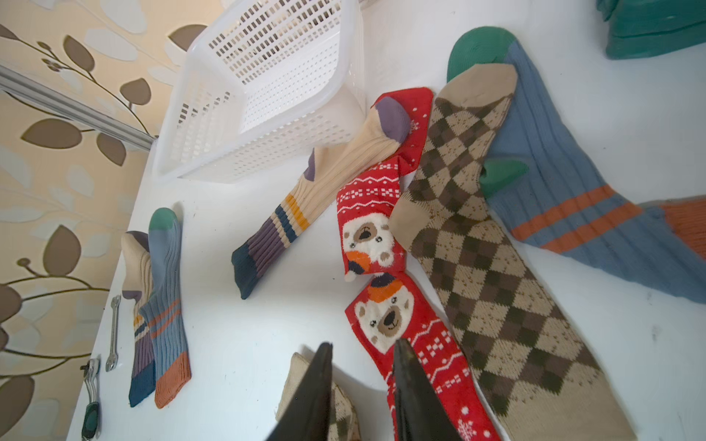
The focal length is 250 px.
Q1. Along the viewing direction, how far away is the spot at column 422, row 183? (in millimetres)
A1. about 253 millimetres

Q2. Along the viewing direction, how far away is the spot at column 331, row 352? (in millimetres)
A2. about 99 millimetres

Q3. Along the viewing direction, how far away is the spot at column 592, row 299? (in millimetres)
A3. about 173 millimetres

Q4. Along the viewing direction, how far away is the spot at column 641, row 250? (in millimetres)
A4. about 157 millimetres

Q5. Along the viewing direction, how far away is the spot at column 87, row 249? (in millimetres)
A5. about 620 millimetres

